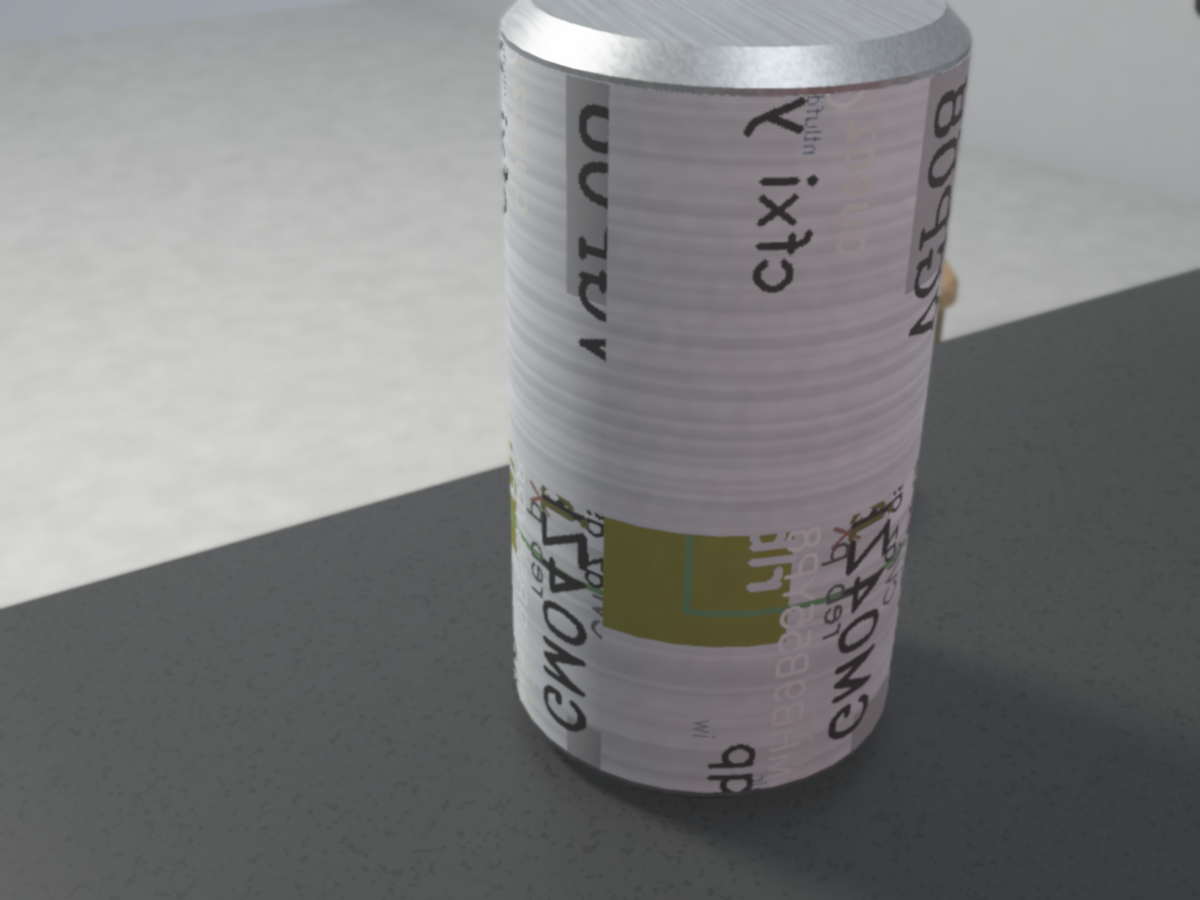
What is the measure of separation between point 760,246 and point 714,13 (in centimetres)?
3.3

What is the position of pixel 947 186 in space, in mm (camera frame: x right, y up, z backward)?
(48, 37, -206)

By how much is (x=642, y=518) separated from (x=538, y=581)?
29mm

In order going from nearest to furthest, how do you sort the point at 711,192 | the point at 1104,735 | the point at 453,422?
1. the point at 711,192
2. the point at 1104,735
3. the point at 453,422

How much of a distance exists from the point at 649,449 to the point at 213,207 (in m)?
2.988

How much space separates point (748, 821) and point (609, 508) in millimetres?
60

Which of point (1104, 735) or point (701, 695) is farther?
point (1104, 735)

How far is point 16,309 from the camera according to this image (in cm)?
258.7

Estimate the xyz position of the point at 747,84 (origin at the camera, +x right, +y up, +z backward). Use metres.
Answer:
(0.018, 0.045, -0.181)

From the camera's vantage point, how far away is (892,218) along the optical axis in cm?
19.6

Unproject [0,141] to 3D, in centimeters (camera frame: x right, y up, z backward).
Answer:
(-138.0, 71.0, -341.0)

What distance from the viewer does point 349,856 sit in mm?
230

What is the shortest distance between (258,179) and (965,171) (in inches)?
61.11

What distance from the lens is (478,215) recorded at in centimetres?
301.8

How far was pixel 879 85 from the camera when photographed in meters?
0.185

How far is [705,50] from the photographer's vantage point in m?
0.183

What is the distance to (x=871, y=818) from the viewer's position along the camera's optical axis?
238 millimetres

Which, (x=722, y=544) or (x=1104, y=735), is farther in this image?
(x=1104, y=735)

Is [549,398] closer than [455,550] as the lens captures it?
Yes

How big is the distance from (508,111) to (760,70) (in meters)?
0.040

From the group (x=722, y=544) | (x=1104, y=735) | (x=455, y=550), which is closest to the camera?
(x=722, y=544)

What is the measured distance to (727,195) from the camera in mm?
187

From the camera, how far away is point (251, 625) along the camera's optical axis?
282mm
